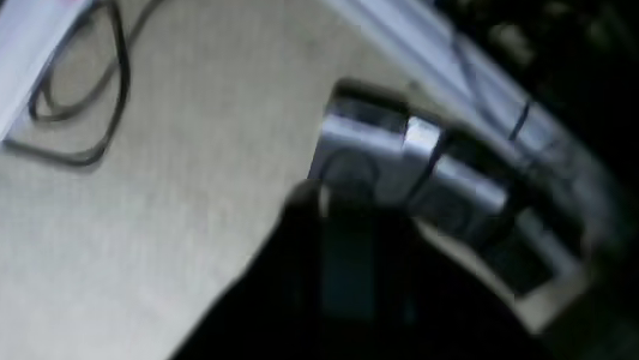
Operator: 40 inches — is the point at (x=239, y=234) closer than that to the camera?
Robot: Yes
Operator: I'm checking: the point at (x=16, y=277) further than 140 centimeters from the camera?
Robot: No
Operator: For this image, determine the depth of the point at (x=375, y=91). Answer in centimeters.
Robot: 76.5 centimeters
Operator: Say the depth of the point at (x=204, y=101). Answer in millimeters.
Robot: 783 millimeters
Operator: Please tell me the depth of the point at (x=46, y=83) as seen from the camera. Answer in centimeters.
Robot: 77.6 centimeters
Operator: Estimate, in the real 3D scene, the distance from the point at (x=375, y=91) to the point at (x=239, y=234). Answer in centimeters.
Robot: 25.0 centimeters
